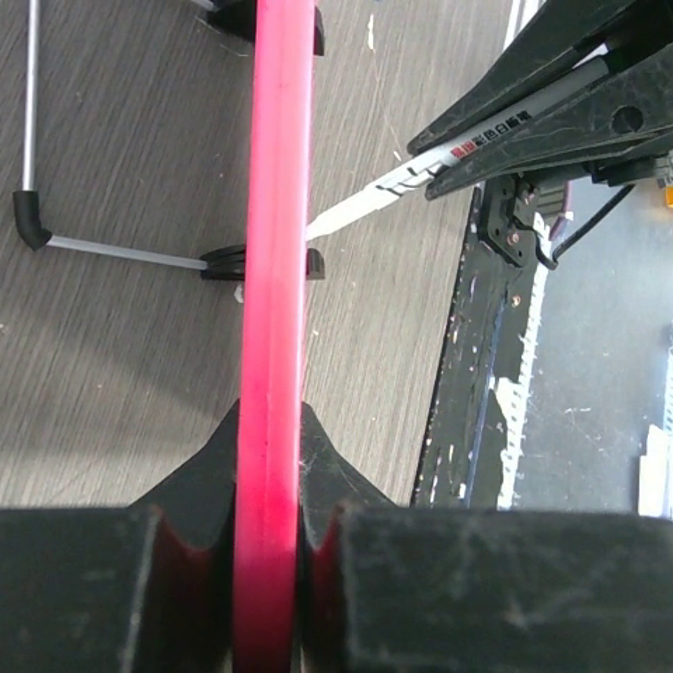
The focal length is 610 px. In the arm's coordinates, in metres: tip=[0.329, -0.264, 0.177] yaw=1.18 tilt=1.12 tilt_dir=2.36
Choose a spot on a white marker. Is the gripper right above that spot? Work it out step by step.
White marker: at (436, 160)
Where the gripper would land: (52, 411)
Error right in the picture: about 0.087 m
Error up in the picture: about 0.092 m
Picture right, in the arm's axes = (cos(yaw), sin(yaw)) = (cos(1.18), sin(1.18)) = (0.381, 0.925)
Picture up, in the arm's axes = (-sin(yaw), cos(yaw)) = (-0.925, 0.381)
Move = error right * picture right + error up * picture up = 0.087 * (0.381, 0.925) + 0.092 * (-0.925, 0.381) = (-0.052, 0.116) m
Target = tip + move = (0.329, -0.264) + (-0.052, 0.116) = (0.277, -0.148) m
Length of the move = sqrt((-0.052)^2 + 0.116^2) = 0.127 m
Lined up (within 0.02 m)? 0.127 >= 0.02, so no
